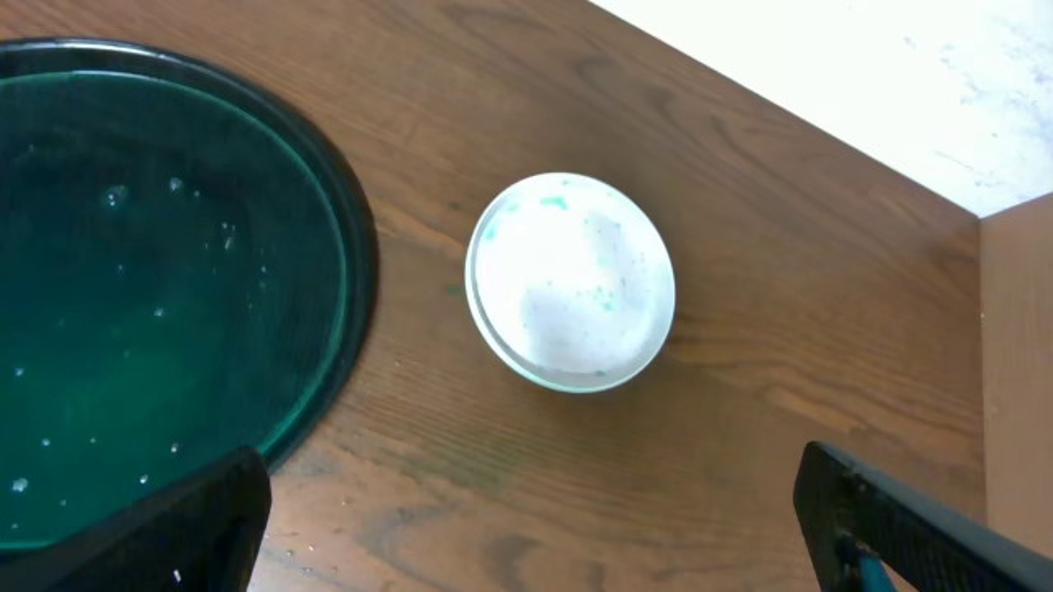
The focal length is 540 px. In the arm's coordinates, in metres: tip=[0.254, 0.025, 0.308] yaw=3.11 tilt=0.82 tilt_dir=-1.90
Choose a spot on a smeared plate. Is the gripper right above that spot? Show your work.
Smeared plate: at (568, 265)
Going straight down, the gripper lands at: (390, 488)
Offset right in the image: about 0.134 m
Offset up in the image: about 0.182 m
Image right, in the arm's axes = (cos(yaw), sin(yaw)) = (cos(3.11), sin(3.11)) = (-1.000, 0.032)
Image up, in the arm's axes = (-sin(yaw), cos(yaw)) = (-0.032, -1.000)
Move = offset right * image right + offset up * image up = 0.134 * (-1.000, 0.032) + 0.182 * (-0.032, -1.000) = (-0.140, -0.178) m
Goal = tip + move = (0.254, 0.025) + (-0.140, -0.178) = (0.114, -0.153) m
Length of the move = sqrt((-0.140)^2 + (-0.178)^2) = 0.226 m
Lined up (within 0.02 m)? 0.226 >= 0.02, so no
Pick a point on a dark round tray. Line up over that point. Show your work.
Dark round tray: at (188, 240)
Going straight down, the gripper lands at: (390, 488)
Offset right in the image: about -0.158 m
Offset up in the image: about 0.166 m
Image right, in the arm's axes = (cos(yaw), sin(yaw)) = (cos(3.11), sin(3.11)) = (-1.000, 0.032)
Image up, in the arm's axes = (-sin(yaw), cos(yaw)) = (-0.032, -1.000)
Move = offset right * image right + offset up * image up = -0.158 * (-1.000, 0.032) + 0.166 * (-0.032, -1.000) = (0.153, -0.171) m
Goal = tip + move = (0.254, 0.025) + (0.153, -0.171) = (0.407, -0.146) m
Length of the move = sqrt(0.153^2 + (-0.171)^2) = 0.229 m
Lined up already (within 0.02 m)? 0.229 >= 0.02, so no
